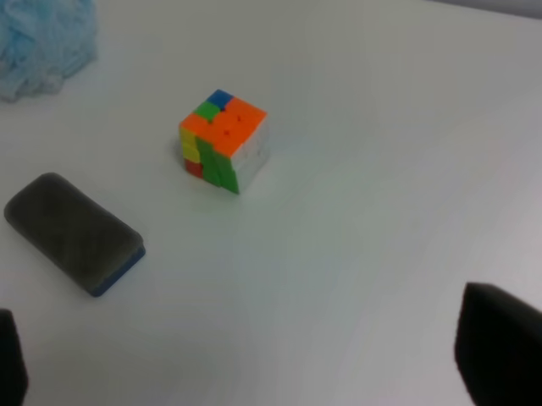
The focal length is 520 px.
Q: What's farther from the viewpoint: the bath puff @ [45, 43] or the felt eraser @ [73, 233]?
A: The bath puff.
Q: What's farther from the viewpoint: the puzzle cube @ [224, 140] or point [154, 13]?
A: Point [154, 13].
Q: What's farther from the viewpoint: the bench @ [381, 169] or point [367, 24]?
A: Point [367, 24].
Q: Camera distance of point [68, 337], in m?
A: 0.387 m.
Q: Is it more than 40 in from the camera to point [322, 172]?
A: No.
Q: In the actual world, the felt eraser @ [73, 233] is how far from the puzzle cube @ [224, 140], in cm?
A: 14.1 cm.
